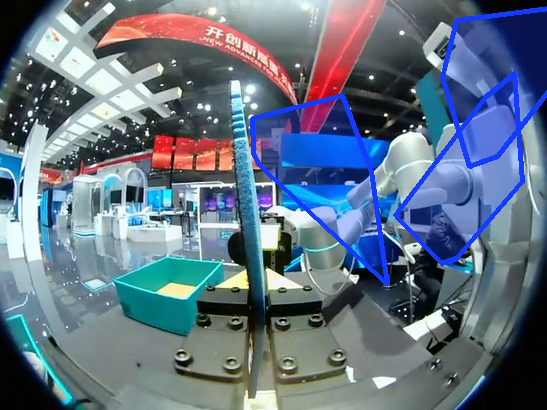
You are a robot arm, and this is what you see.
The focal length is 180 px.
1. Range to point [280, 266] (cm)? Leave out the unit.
29
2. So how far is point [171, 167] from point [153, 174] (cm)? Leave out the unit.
93
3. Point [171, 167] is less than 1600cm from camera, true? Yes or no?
Yes
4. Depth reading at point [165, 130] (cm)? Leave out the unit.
637
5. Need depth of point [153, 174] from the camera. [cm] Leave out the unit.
639
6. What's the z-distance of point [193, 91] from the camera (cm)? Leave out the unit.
463
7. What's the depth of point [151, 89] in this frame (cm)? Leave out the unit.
408
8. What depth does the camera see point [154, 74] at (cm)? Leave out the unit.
322
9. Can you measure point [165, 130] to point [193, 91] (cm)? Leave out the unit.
268
